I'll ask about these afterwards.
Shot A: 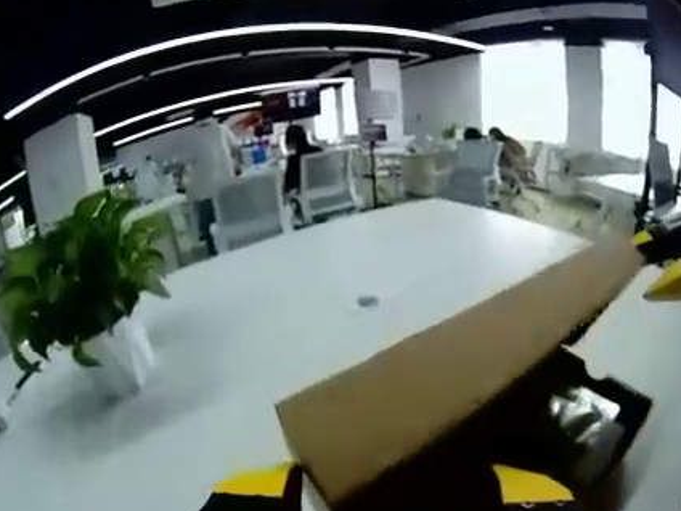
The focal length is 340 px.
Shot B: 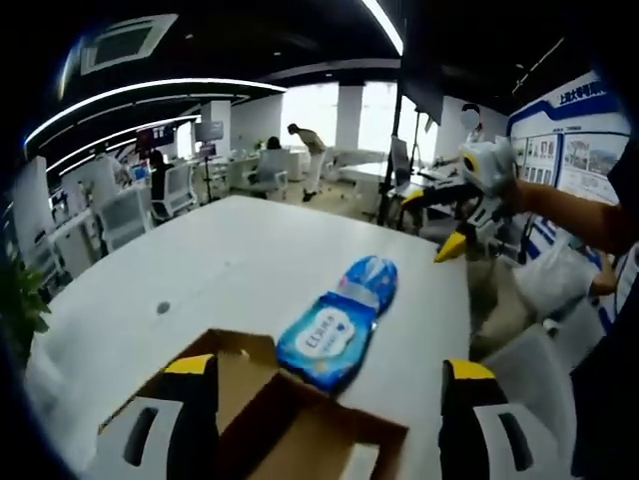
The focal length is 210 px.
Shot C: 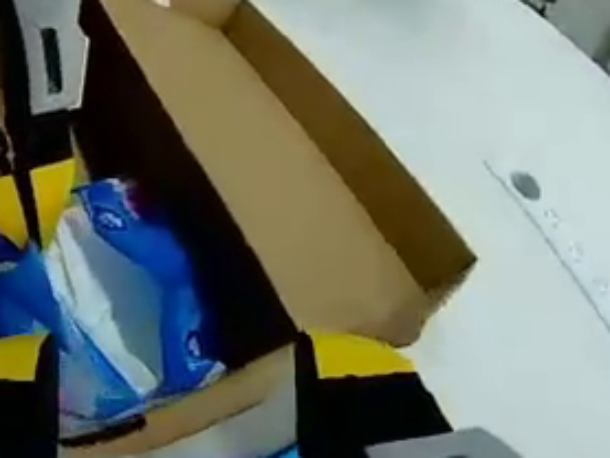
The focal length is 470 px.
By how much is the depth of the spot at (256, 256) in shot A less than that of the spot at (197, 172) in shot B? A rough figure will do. 247 centimetres.
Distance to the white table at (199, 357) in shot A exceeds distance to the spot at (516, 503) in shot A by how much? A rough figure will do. 49 centimetres.
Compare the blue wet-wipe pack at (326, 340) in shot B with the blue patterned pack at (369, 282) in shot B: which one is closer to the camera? The blue wet-wipe pack.
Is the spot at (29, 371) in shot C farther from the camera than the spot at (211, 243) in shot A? No.
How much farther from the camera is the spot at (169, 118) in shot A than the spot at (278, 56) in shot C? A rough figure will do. 542 centimetres.
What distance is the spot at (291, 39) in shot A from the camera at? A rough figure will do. 417 centimetres.
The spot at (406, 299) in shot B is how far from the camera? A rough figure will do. 45 centimetres.
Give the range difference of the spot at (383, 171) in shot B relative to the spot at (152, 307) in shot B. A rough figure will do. 185 centimetres.
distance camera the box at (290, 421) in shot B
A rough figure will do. 22 centimetres.
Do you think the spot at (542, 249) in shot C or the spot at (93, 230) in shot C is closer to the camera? The spot at (93, 230) in shot C.
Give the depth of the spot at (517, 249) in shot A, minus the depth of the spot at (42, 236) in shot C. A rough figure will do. 60 centimetres.
